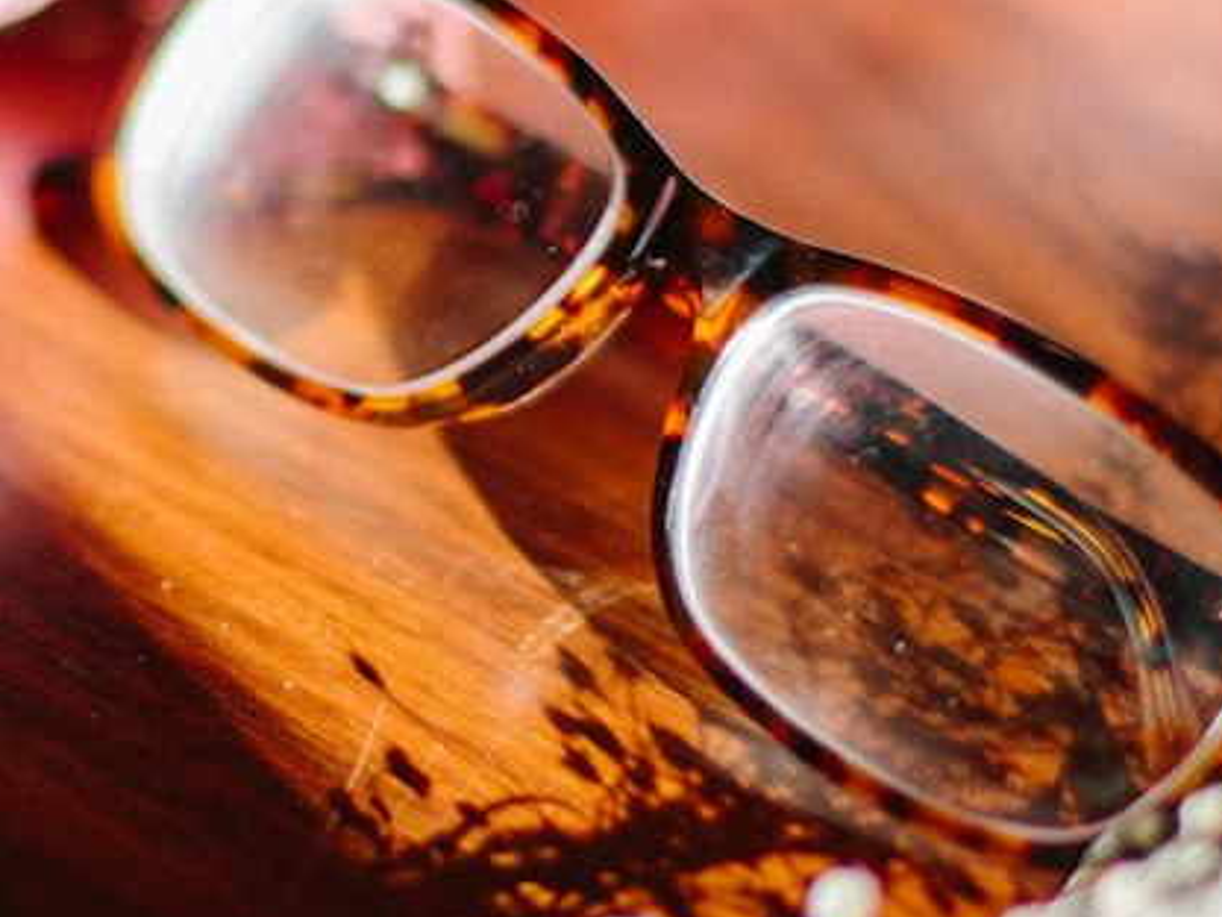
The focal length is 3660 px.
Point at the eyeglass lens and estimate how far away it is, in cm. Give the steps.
Location: (956, 565)
Endpoints: (700, 398), (1211, 733)
Size in pixels = √((1211 − 700)² + (733 − 398)²) = 611 px
Physical size ≈ 5.3 cm
Depth = focal length × physical size / size in pixels = 3660 × 5.3 / 611 = 31.7 cm
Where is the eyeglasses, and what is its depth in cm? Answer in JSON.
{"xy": [797, 410], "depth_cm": 32.8}
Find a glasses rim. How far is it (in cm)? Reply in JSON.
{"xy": [727, 295], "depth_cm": 33.3}
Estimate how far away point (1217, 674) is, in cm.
30.8
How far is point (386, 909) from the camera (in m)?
0.296
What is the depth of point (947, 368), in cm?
32.6
